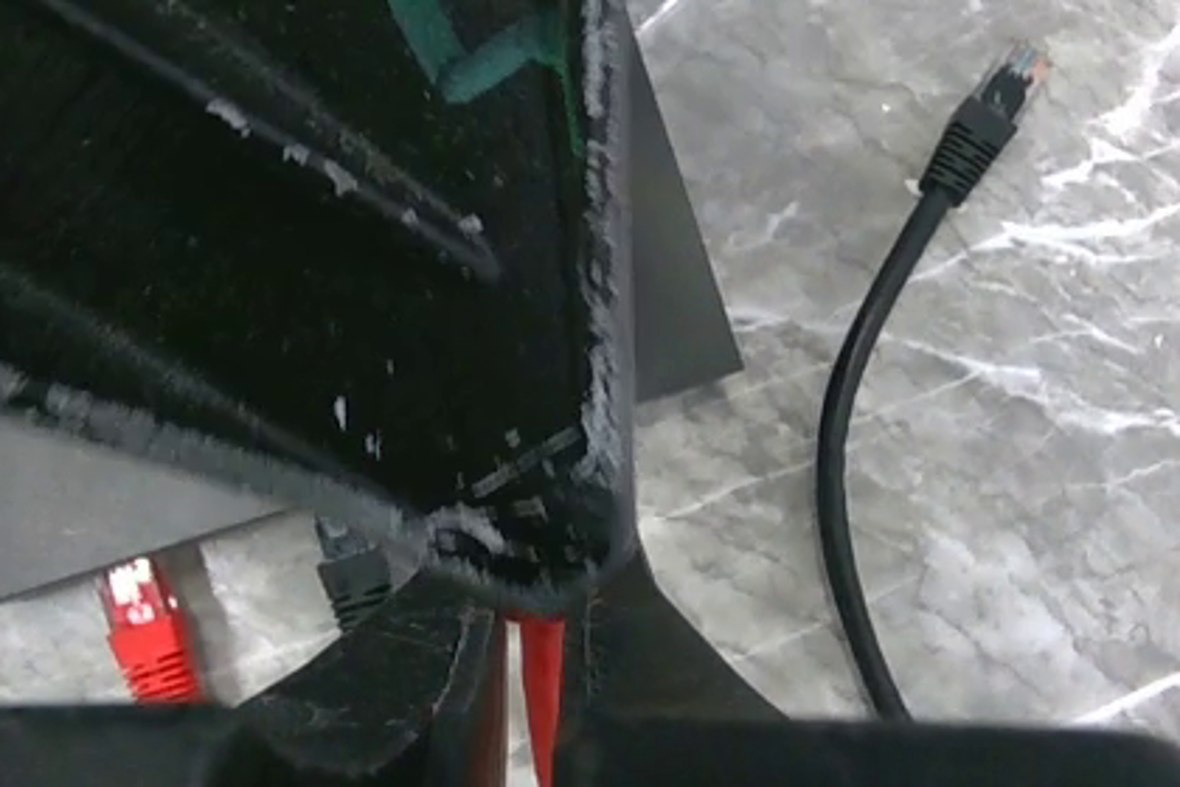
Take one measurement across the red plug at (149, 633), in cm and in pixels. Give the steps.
Actual span ~ 1.5 cm
Endpoints: (110, 642), (187, 625)
Span in pixels = sqrt((187 - 110)**2 + (642 - 625)**2) = 79 px
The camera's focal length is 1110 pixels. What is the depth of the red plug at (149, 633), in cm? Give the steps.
Distance from the camera = focal length * actual span / span in pixels = 1110 * 1.5 / 79 = 21.1 cm
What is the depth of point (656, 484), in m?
0.24
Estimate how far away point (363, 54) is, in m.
0.07
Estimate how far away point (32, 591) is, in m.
0.21
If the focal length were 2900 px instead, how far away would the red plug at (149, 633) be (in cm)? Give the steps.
Distance from the camera = focal length * actual span / span in pixels = 2900 * 1.5 / 79 = 55.1 cm
